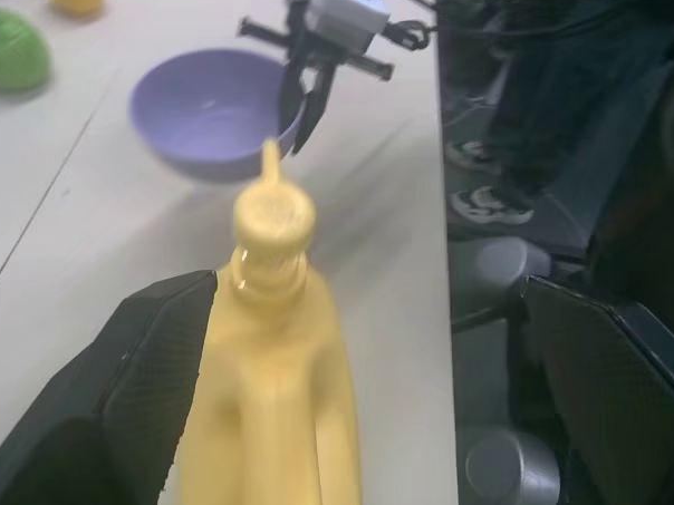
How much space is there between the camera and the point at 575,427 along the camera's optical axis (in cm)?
7.7

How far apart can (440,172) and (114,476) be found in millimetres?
451

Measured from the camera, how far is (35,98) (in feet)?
1.51

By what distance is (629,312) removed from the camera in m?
0.07

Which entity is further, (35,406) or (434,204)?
(434,204)

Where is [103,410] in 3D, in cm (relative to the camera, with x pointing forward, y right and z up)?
(5.6, -3.0, -2.0)

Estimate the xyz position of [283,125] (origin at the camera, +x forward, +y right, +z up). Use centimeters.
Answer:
(33.6, -4.0, 9.7)

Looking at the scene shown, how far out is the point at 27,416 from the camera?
2.21 inches

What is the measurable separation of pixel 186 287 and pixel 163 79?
31.0cm

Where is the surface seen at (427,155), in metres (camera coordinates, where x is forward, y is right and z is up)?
(0.482, 0.099, 0.106)

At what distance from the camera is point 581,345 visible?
0.250 feet

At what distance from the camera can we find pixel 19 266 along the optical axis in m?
0.35

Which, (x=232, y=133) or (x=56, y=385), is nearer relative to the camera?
(x=56, y=385)

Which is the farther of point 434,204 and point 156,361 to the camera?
point 434,204

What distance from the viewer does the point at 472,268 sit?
0.53m

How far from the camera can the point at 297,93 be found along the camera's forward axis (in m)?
0.33

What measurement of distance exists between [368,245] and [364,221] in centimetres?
2.8

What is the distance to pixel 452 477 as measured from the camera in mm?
303

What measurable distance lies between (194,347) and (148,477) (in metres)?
0.02

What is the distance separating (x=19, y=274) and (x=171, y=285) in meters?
0.35

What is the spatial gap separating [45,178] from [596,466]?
0.47 metres
